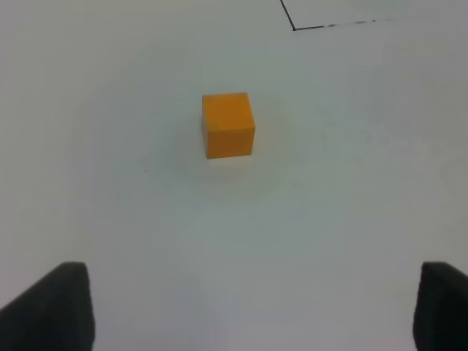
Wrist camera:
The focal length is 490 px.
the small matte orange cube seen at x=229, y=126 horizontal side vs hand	Left.
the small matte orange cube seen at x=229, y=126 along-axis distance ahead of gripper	0.25 m.
